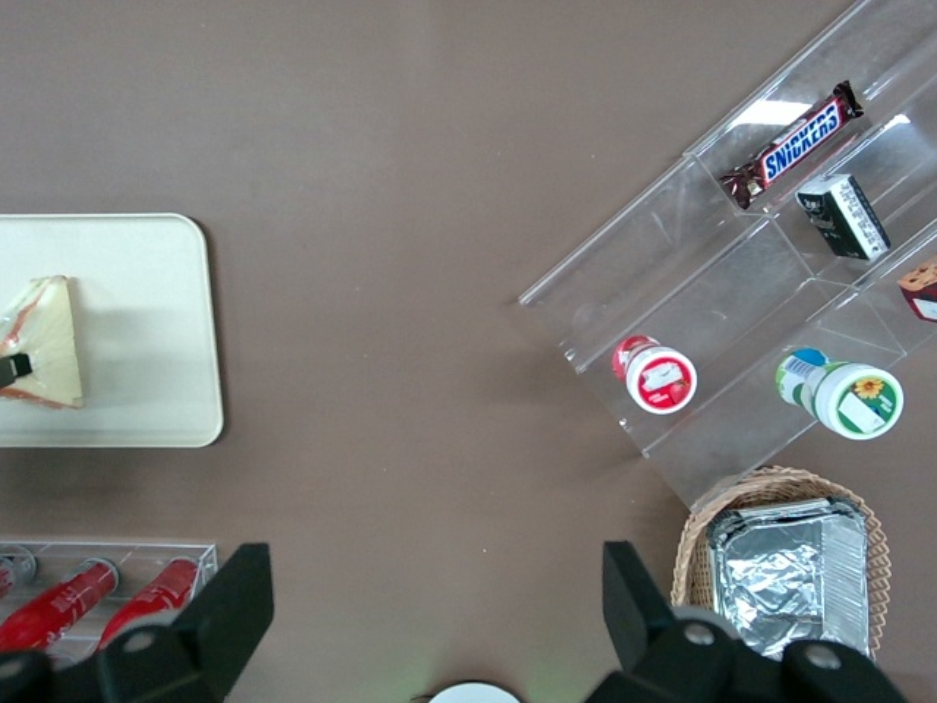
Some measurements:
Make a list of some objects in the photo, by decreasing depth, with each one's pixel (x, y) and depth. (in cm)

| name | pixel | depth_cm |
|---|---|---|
| wicker basket | [691, 585] | 62.3 |
| white tray | [141, 287] | 62.3 |
| clear plastic organizer | [732, 289] | 60.5 |
| white red container | [661, 380] | 42.3 |

